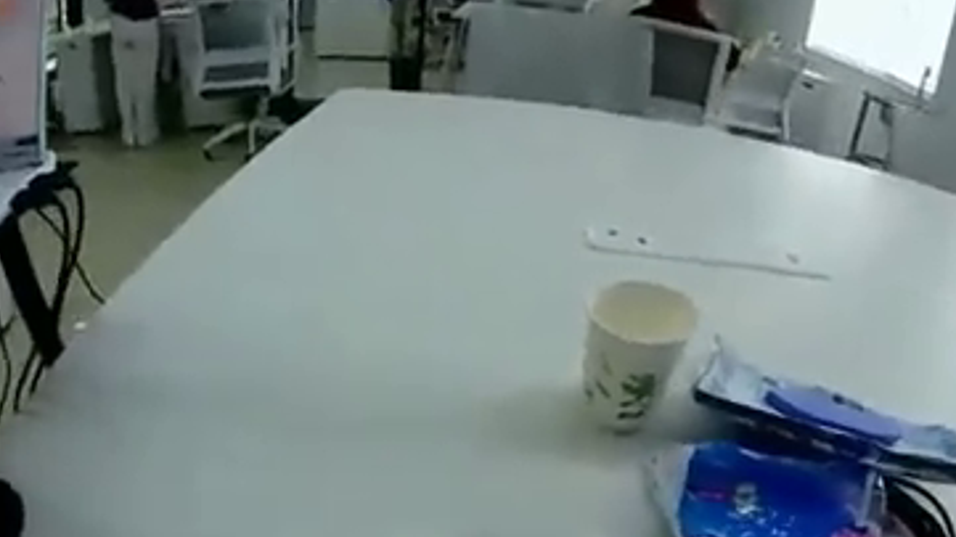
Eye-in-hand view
the paper cup physical width: 6 centimeters
camera-to-paper cup distance: 35 centimeters
est. length of the paper cup: 10 centimeters
